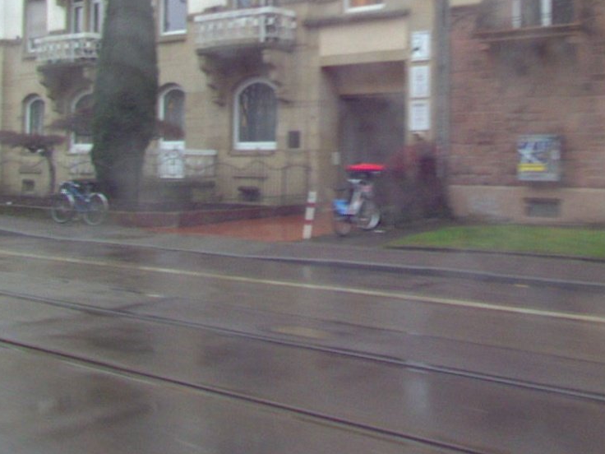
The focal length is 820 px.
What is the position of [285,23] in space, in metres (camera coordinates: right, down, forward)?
(-0.44, -5.40, 22.05)

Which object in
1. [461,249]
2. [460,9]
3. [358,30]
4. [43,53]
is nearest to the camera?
[461,249]

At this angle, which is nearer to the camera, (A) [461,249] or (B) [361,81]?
(A) [461,249]

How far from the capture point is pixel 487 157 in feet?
63.0

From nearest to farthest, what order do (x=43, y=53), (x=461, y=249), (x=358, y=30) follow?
(x=461, y=249)
(x=358, y=30)
(x=43, y=53)

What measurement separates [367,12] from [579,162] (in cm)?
682

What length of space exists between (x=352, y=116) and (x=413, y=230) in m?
7.02

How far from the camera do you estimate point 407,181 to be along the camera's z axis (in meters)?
18.1

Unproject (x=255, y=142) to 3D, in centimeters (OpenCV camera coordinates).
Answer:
(-136, -242, 2409)

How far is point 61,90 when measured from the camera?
93.8 feet

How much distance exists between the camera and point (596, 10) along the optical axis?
17369mm

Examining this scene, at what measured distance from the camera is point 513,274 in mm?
11452

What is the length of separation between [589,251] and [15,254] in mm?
9175

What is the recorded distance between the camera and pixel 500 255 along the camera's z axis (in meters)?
12.7

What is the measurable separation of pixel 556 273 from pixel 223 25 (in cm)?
1396

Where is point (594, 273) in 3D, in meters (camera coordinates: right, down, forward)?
(4.01, 0.61, 11.27)

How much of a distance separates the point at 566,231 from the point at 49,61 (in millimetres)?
18830

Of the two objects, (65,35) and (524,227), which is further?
(65,35)

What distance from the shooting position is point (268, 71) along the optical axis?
2280 cm

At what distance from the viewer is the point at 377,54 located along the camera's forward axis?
20.6 meters

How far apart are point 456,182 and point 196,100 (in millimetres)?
9272

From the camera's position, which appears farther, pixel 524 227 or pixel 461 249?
pixel 524 227

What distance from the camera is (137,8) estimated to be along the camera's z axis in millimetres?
18954
